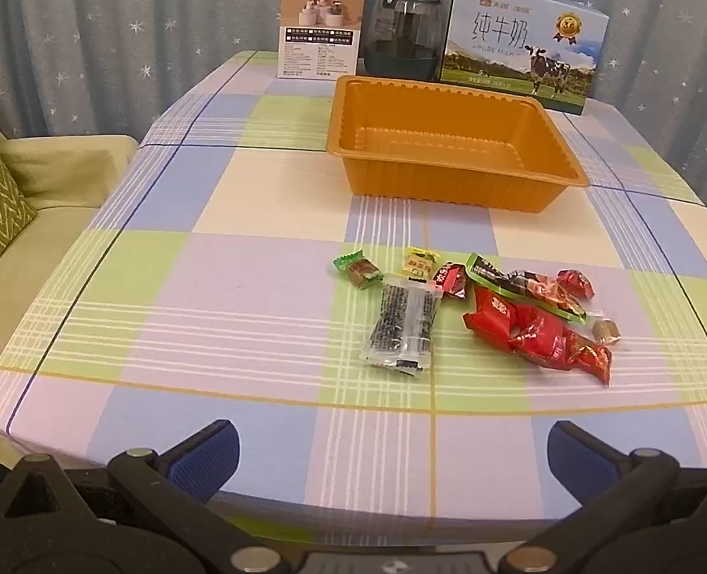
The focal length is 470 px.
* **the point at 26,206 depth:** 0.95 metres
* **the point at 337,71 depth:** 0.75 metres
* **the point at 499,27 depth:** 0.67 metres
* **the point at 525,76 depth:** 0.73 metres
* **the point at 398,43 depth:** 0.71 metres
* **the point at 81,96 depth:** 1.01 metres
